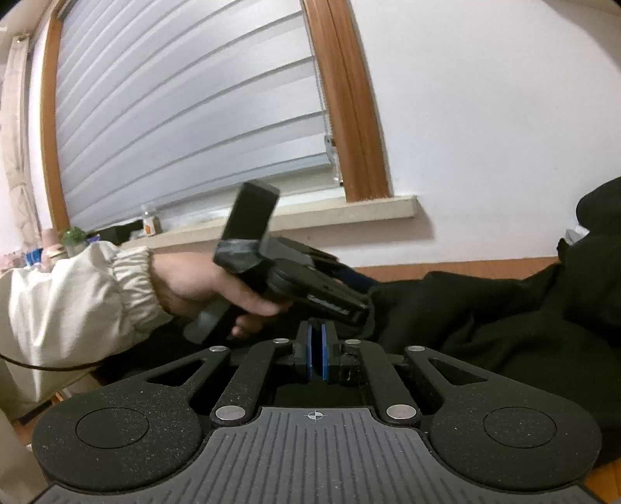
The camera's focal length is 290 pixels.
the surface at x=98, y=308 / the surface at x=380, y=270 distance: 0.399 m
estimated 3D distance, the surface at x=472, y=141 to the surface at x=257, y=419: 0.435 m
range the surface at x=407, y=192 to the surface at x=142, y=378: 0.423 m
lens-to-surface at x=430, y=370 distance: 0.074 m
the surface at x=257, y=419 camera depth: 0.054 m
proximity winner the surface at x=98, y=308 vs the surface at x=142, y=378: The surface at x=142, y=378
